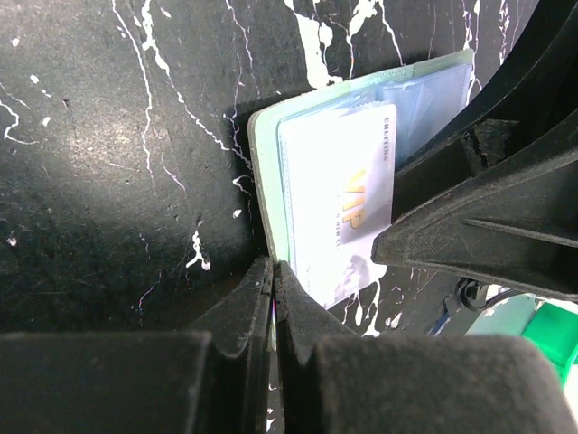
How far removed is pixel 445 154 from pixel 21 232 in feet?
0.523

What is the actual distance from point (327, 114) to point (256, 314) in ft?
0.270

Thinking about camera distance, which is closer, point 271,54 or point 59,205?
point 59,205

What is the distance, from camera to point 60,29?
0.085 metres

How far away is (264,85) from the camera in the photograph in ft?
0.429

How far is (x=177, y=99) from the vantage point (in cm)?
11.0

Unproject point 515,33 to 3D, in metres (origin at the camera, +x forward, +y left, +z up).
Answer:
(0.280, -0.161, 0.130)

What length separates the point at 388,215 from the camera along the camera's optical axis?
0.606ft

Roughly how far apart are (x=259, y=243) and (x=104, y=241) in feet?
0.196

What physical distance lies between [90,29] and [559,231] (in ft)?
0.538

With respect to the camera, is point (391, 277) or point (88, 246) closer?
point (88, 246)

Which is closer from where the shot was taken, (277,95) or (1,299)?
(1,299)

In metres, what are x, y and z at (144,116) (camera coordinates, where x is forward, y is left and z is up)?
(0.105, 0.039, 0.027)

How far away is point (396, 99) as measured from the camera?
171mm

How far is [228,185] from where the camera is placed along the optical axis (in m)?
0.132

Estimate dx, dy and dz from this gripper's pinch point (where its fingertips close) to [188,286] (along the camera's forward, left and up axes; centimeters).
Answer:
(-1.8, 2.8, -0.4)

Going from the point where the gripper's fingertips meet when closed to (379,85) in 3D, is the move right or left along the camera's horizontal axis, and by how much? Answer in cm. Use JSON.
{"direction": "right", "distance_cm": 4.4}

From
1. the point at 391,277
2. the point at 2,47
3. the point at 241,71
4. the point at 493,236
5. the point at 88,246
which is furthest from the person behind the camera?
the point at 391,277

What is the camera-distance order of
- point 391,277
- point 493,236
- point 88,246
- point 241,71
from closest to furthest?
point 88,246
point 241,71
point 493,236
point 391,277

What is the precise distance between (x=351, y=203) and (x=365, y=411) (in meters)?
0.136

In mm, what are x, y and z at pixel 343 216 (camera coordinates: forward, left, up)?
(163, -23, 0)

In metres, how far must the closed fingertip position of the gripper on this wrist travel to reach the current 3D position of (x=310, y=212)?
0.025

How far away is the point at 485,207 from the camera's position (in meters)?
0.145

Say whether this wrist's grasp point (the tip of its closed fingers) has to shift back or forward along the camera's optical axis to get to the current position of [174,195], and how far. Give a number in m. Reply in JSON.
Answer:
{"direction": "back", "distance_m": 0.031}

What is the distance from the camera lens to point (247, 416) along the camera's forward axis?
0.061 meters

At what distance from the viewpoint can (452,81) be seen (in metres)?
0.200

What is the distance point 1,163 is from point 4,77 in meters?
0.018
